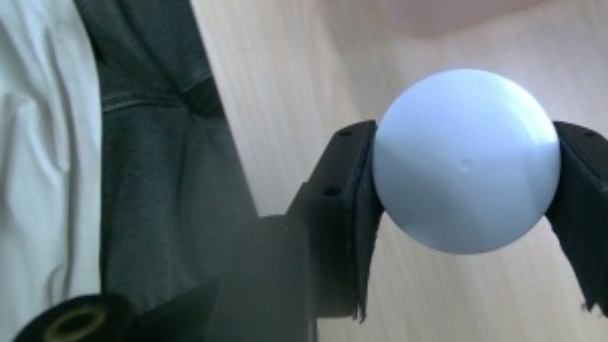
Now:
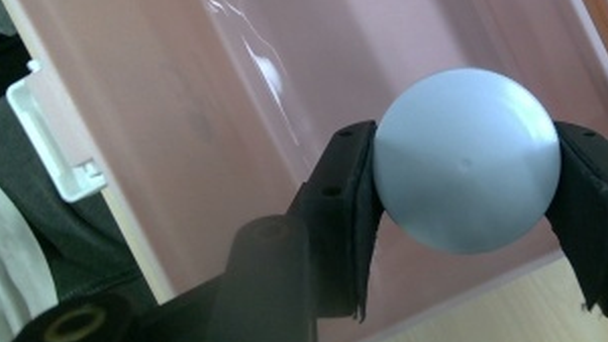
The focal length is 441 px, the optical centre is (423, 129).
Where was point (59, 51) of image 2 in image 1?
out of view
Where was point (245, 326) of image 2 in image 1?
on the gripper
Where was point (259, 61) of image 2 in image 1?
out of view
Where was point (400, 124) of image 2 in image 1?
moved
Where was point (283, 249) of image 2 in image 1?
on the gripper
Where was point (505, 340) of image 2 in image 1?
hidden
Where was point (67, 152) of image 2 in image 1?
out of view
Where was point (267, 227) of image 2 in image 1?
on the gripper
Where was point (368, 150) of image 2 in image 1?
on the gripper
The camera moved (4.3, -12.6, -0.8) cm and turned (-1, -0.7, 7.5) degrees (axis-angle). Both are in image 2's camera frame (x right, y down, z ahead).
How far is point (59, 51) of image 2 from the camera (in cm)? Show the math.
Same point in image 1: out of view, so can't triangulate
Depth ~ 14.1 cm
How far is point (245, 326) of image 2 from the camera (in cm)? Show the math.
Same point in image 1: it moves with the camera, so can't triangulate
Depth ~ 5.1 cm
